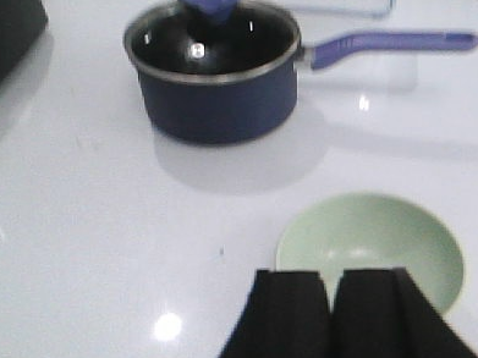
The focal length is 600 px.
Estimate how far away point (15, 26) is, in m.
0.679
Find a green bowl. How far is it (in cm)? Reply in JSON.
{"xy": [372, 244], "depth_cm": 49.5}
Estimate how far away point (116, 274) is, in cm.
48.4
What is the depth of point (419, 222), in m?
0.471
